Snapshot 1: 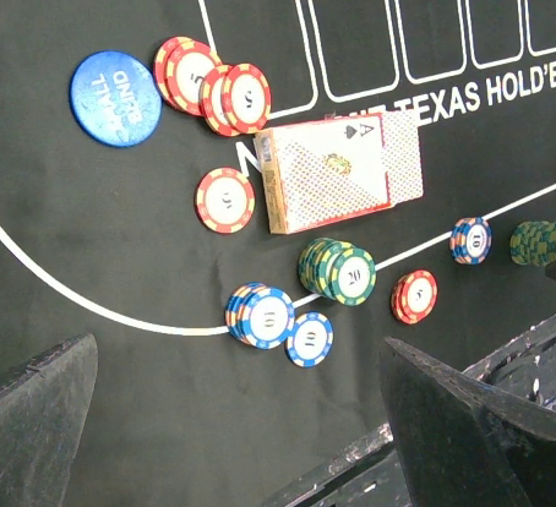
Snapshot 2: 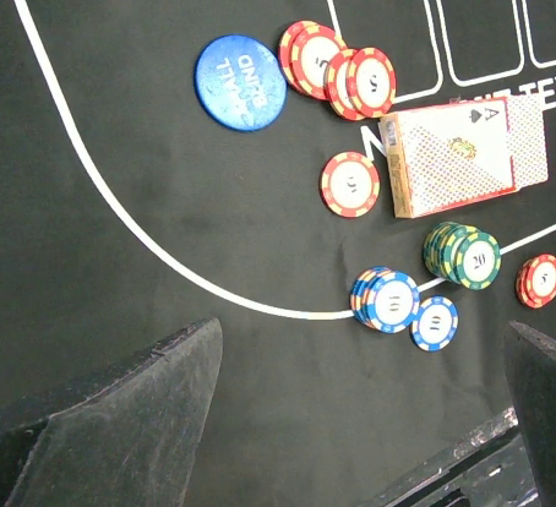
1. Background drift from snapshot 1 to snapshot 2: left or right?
right
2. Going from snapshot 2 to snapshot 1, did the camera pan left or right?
right
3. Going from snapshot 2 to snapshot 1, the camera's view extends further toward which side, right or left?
right
